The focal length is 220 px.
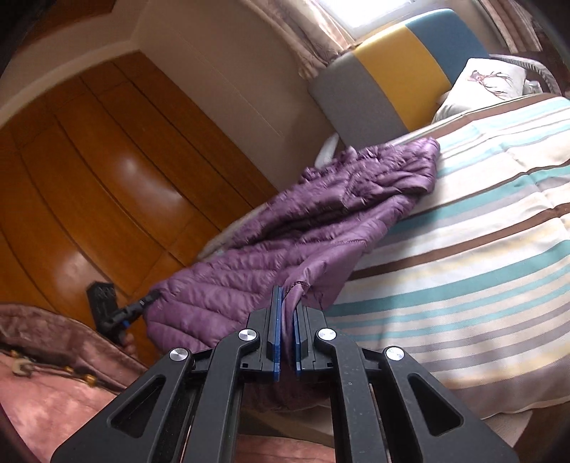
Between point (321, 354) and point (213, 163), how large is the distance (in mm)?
1823

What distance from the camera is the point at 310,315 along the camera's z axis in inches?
3.86

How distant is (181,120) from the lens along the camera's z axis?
1.54 metres

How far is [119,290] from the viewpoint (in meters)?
1.00

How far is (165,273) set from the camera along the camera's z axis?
1.23 metres

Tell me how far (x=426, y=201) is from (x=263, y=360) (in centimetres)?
30.0

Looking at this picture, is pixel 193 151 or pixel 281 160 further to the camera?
pixel 281 160

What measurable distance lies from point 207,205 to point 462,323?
5.311 feet

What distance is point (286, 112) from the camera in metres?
1.47

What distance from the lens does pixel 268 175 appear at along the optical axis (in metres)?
2.00

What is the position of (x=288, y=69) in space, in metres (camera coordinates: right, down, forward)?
(0.039, -1.172, 1.207)

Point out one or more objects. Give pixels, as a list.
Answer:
- striped cotton quilt (481, 221)

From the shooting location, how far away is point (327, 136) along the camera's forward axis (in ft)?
4.91

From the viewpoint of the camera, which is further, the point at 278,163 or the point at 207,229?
the point at 278,163

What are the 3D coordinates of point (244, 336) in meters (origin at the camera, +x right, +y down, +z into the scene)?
(-0.015, 0.038, 0.078)

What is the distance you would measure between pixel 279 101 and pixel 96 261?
1.65m

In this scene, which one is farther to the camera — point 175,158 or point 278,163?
point 278,163

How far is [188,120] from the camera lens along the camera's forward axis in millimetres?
1576
